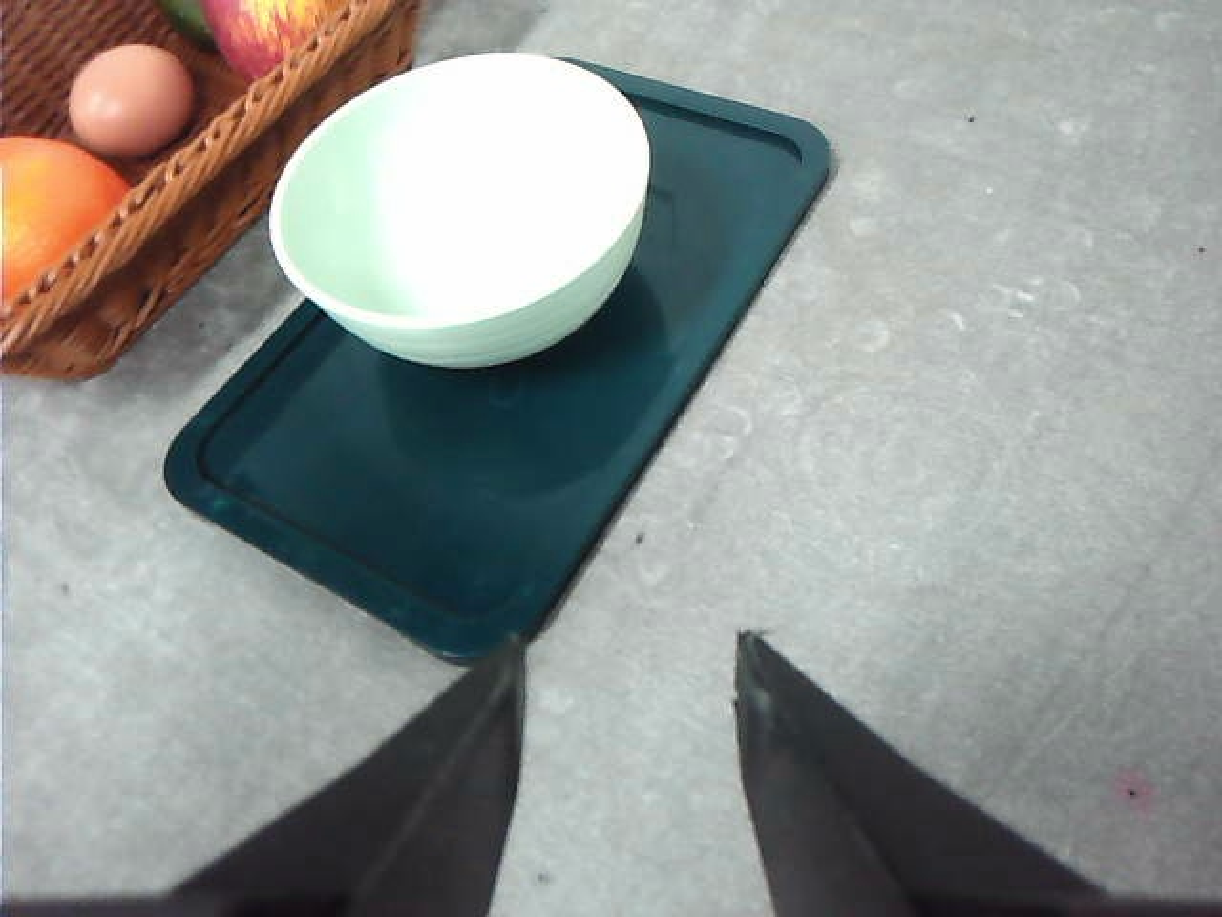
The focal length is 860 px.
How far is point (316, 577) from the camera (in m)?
0.289
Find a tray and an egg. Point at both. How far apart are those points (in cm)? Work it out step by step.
Tray: at (447, 497), depth ≈ 30.4 cm
Egg: at (134, 94), depth ≈ 38.4 cm
Gap across the image ≈ 23.4 cm
Depth gap = 38.4 − 30.4 = 8.0 cm
Straight-line distance = √(gap across the image² + depth gap²) = √(23.4² + 8.0²) = 24.7 cm
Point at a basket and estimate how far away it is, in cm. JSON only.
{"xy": [65, 325], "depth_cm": 32.3}
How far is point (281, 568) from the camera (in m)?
0.301
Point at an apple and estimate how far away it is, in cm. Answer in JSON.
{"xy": [256, 33], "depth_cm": 37.5}
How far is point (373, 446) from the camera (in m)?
0.320
